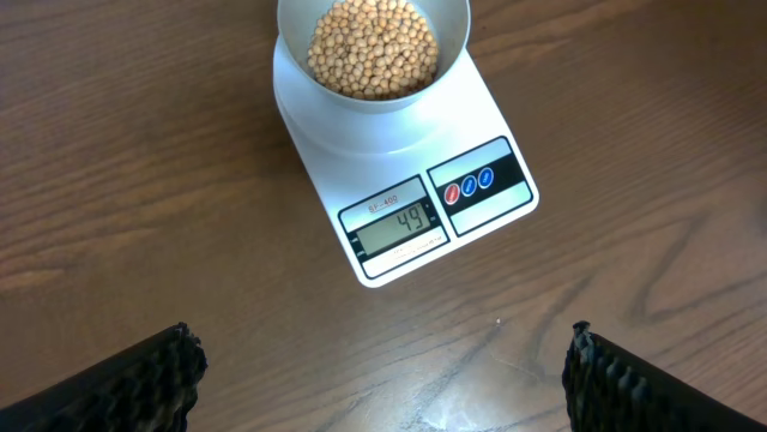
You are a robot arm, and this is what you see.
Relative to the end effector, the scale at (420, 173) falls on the right.
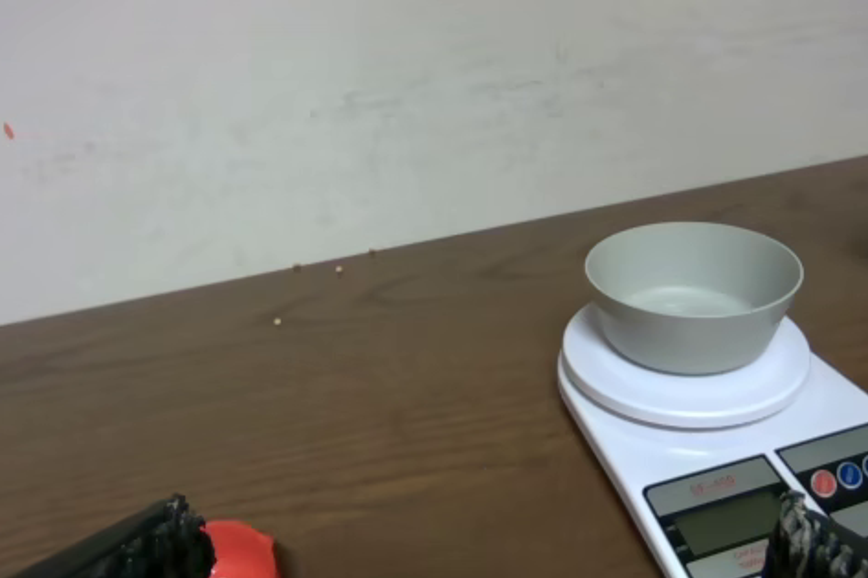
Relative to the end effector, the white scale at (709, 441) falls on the right.
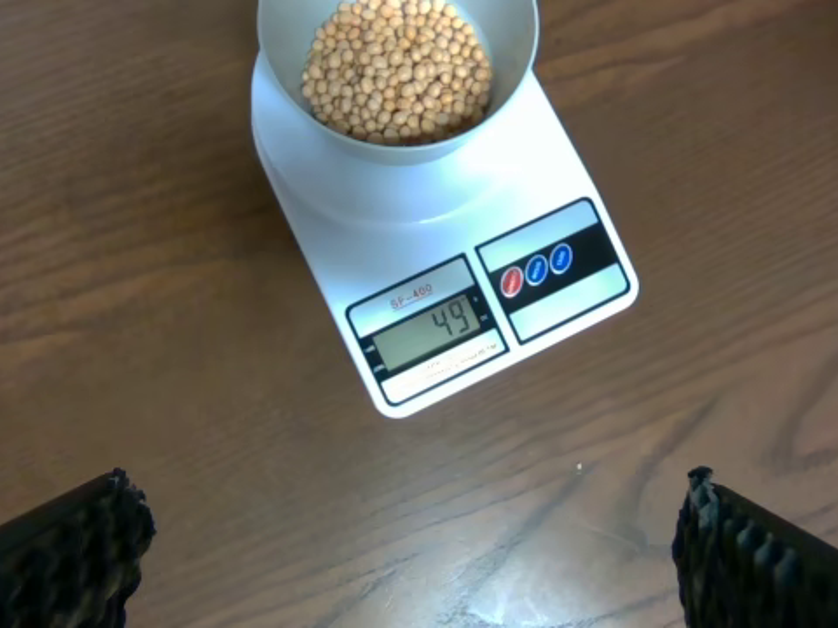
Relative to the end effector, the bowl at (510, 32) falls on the right.
